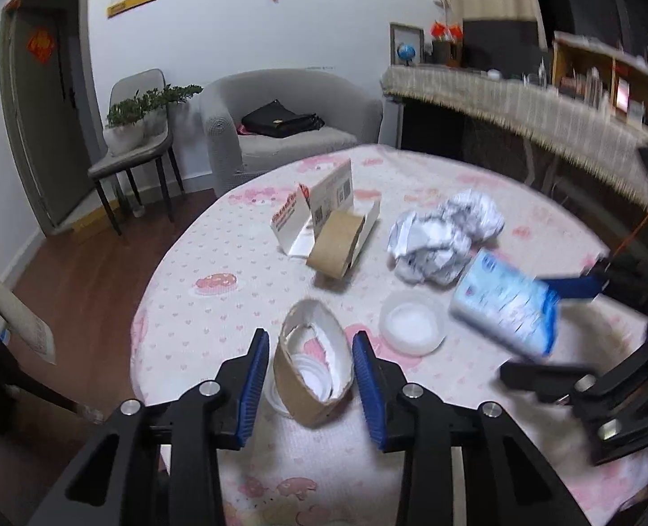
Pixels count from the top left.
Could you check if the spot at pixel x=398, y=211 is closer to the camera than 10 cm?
no

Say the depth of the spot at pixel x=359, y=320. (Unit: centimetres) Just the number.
15.5

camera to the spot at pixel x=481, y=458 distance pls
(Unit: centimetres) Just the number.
5.1

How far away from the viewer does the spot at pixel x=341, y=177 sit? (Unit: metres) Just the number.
0.207

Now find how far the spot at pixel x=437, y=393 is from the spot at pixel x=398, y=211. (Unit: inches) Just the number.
6.8

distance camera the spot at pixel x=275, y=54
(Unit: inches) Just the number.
46.1

